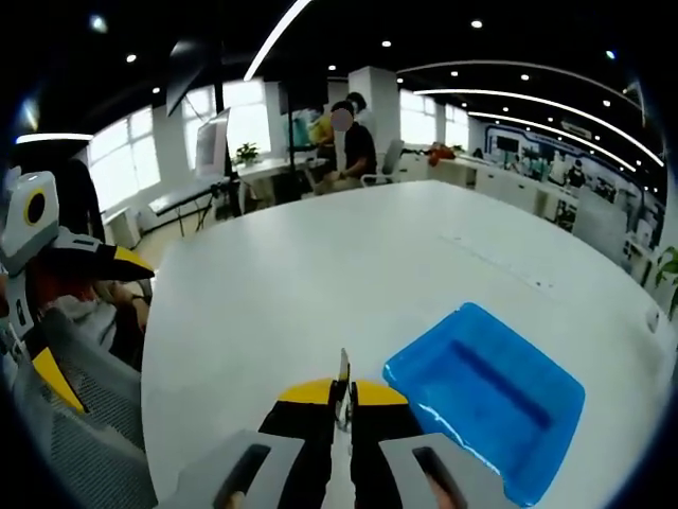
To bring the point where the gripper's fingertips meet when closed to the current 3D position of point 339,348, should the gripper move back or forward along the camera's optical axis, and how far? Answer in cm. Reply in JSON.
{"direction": "forward", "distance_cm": 9.9}

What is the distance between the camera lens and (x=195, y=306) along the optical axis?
283 millimetres

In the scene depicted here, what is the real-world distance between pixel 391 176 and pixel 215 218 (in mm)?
1678

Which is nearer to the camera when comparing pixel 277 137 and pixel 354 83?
pixel 354 83

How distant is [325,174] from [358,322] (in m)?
2.256

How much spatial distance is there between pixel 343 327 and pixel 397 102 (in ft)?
14.773

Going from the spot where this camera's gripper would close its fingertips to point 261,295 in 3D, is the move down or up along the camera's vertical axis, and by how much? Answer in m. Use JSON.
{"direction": "up", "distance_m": 0.027}

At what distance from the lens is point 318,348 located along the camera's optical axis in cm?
22.6

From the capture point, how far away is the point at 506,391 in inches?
5.94

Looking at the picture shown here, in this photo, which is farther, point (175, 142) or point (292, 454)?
point (175, 142)

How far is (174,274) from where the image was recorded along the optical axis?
365 mm

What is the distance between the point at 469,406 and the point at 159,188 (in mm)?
4860

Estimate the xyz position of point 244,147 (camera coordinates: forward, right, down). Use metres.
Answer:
(2.541, -1.352, -1.701)

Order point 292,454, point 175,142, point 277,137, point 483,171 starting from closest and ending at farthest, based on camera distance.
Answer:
point 292,454, point 483,171, point 175,142, point 277,137

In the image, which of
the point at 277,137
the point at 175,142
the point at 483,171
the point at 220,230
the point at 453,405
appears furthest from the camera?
the point at 277,137

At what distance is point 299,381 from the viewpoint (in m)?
0.192

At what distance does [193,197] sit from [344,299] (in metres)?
0.587

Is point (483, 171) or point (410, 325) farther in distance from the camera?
point (483, 171)

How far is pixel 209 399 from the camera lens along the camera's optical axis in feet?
0.545

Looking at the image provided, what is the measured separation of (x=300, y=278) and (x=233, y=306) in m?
0.109

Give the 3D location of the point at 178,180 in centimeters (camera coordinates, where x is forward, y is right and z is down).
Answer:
(313.3, -308.1, -170.3)

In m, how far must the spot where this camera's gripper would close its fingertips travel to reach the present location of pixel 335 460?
0.085

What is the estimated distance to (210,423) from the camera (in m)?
0.144

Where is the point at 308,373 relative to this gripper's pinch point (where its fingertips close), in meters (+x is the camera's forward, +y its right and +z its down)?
(0.074, -0.036, 0.038)

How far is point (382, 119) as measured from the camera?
3.306 meters

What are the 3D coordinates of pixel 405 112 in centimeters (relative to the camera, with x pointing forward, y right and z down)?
(411.7, 146.8, -368.6)

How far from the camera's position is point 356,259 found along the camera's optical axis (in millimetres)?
375
